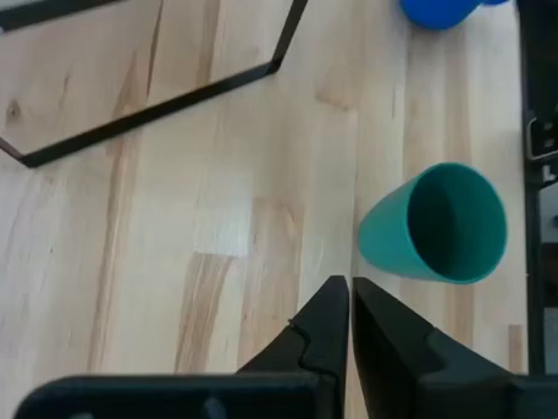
The distance separating the green cup at (436, 225) from the fingertips is 9.2in.
